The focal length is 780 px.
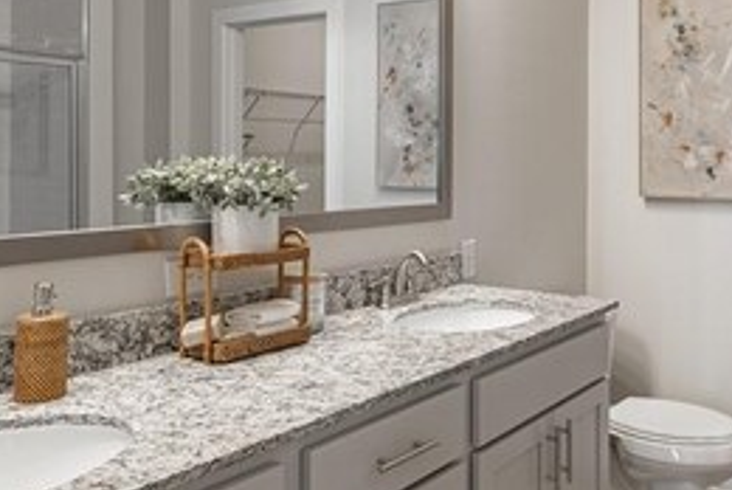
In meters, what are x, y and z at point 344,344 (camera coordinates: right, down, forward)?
(-0.03, 0.20, 1.66)

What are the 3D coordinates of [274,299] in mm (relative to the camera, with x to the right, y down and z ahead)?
(-177, 111, 1766)

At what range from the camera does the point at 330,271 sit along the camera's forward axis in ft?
6.59

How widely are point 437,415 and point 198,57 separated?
0.90 meters

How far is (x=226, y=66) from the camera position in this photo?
1772 mm

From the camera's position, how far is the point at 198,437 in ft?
3.78

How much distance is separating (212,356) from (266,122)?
576 mm

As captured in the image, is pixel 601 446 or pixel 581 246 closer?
pixel 601 446

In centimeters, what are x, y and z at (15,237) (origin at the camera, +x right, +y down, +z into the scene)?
(-56, -2, 146)

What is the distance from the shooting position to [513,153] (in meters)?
2.58

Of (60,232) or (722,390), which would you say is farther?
(722,390)

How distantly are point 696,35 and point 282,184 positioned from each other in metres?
1.75

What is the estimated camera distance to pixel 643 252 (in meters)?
2.90

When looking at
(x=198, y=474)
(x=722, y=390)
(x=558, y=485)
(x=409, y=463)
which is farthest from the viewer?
(x=722, y=390)

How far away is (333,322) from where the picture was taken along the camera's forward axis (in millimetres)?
1889

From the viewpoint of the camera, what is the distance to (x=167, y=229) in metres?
1.66

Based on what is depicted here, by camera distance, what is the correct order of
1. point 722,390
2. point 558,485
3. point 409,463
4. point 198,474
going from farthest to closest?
point 722,390 → point 558,485 → point 409,463 → point 198,474

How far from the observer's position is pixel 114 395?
4.52 feet

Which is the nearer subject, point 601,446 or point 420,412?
point 420,412

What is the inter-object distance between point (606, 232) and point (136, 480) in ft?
7.70

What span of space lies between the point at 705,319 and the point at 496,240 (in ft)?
2.99

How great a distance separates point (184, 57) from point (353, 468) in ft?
3.03

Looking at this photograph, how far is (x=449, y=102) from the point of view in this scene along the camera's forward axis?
7.42 feet
